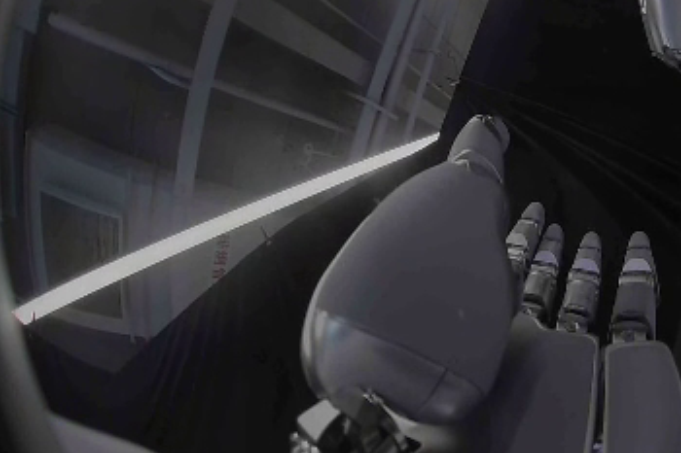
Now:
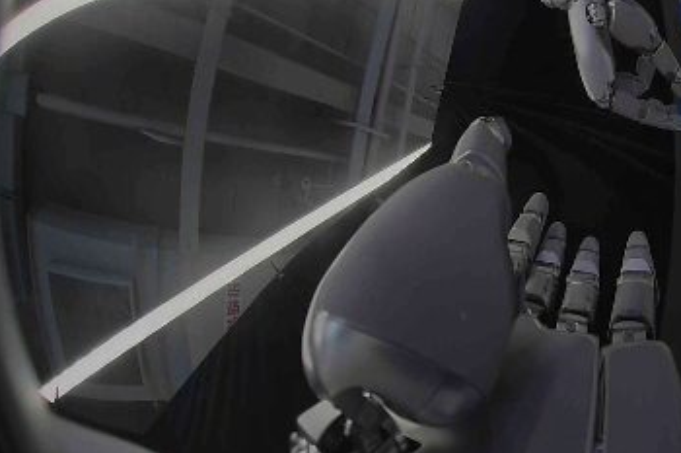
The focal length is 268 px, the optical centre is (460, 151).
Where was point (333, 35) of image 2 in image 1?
[354, 6]
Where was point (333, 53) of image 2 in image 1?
[352, 23]
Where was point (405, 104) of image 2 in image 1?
[418, 88]
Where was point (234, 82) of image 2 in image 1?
[248, 34]
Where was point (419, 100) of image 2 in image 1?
[432, 87]
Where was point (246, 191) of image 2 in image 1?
[247, 145]
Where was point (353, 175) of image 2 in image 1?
[356, 150]
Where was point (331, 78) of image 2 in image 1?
[347, 48]
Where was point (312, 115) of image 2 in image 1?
[323, 82]
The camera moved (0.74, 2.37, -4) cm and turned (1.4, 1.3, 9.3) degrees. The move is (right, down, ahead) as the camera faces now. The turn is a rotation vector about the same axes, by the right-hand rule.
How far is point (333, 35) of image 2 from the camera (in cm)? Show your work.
Match in image 1: (354, 6)
Lens distortion: too large to triangulate
Depth ≈ 205.5 cm
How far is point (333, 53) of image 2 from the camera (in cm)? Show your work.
Match in image 1: (352, 23)
Lens distortion: too large to triangulate
Depth ≈ 208.3 cm
